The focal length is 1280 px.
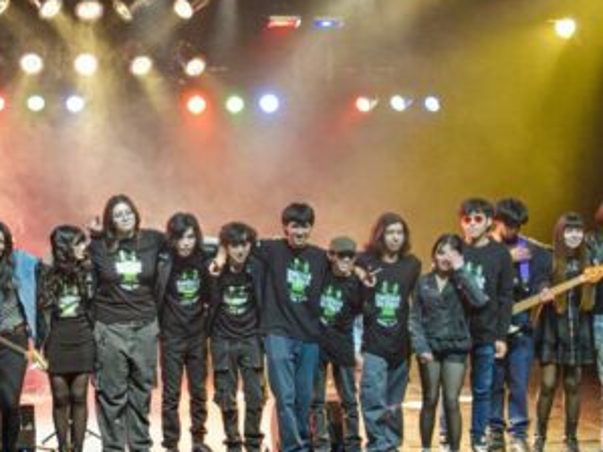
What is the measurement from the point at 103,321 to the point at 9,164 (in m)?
8.91

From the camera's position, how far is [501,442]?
11.1 meters

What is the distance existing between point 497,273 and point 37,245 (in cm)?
965

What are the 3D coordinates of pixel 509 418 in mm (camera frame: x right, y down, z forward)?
(1797, 1675, 11192)

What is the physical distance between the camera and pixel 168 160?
19232mm

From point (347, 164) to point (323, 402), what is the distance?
9.11m

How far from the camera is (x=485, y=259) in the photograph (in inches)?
431

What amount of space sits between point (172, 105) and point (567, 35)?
225 inches

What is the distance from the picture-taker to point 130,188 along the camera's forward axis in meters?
19.1

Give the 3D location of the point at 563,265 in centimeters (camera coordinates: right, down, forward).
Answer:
(224, 34, 1113)

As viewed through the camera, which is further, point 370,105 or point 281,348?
point 370,105

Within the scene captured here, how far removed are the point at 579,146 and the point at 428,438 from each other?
27.4 ft

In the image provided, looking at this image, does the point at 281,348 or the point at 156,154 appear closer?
the point at 281,348

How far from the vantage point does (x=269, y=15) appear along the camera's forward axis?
683 inches

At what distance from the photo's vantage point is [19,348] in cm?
999

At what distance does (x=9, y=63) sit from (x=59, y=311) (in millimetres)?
8297

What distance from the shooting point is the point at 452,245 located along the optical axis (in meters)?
10.8

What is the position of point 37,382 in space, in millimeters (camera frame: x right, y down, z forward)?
(-3439, 2035, 16366)

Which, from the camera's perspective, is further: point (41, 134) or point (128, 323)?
point (41, 134)

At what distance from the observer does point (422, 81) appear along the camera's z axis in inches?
740

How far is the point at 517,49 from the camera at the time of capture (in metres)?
18.6
